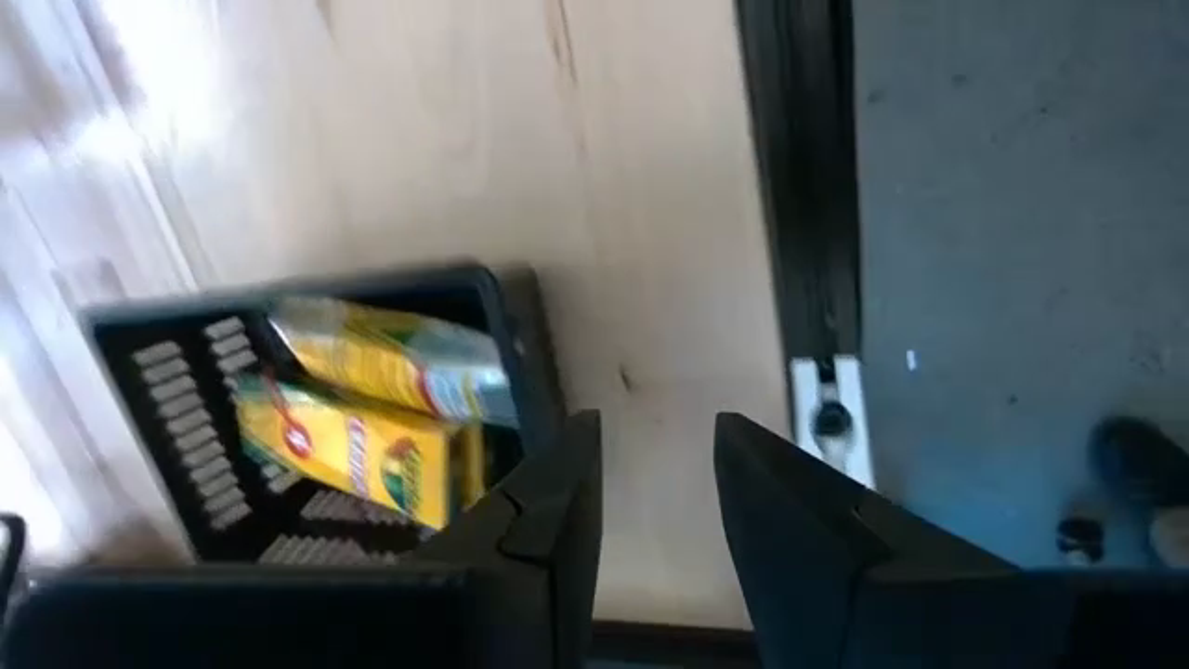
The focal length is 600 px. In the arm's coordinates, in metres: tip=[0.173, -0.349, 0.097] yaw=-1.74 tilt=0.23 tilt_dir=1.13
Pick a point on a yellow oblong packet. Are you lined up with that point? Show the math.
Yellow oblong packet: at (398, 456)
Spot straight below the gripper: (691, 325)
Error right in the picture ≈ -0.092 m
Error up in the picture ≈ -0.043 m
Picture right, in the arm's axes = (cos(yaw), sin(yaw)) = (cos(-1.74), sin(-1.74)) = (-0.168, -0.986)
Picture up, in the arm's axes = (-sin(yaw), cos(yaw)) = (0.986, -0.168)
Move = error right × picture right + error up × picture up = -0.092 × (-0.168, -0.986) + (-0.043) × (0.986, -0.168) = (-0.027, 0.098) m
Target = tip + move = (0.173, -0.349) + (-0.027, 0.098) = (0.146, -0.251) m
Length of the move = √((-0.027)² + 0.098²) = 0.102 m
Lined up (within 0.02 m)? 0.102 ≥ 0.02, so no
